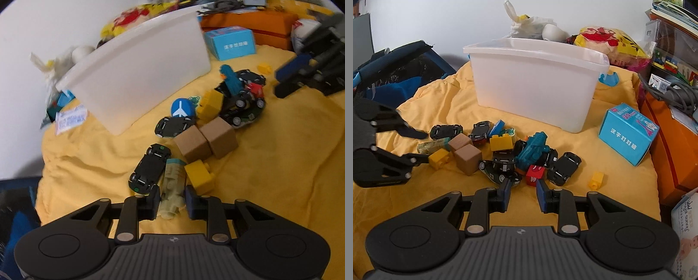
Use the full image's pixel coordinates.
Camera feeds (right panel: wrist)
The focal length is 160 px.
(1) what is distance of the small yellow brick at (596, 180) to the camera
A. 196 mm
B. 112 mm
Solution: A
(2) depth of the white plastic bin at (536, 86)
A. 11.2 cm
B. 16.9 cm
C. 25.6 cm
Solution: C
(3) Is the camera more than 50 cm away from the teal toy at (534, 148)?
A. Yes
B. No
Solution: B
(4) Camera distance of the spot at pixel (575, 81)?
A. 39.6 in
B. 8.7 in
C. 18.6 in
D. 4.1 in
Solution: B
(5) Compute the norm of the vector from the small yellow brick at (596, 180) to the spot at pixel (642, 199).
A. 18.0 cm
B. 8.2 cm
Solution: B
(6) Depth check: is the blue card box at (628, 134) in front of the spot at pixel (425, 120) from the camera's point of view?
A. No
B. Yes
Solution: B
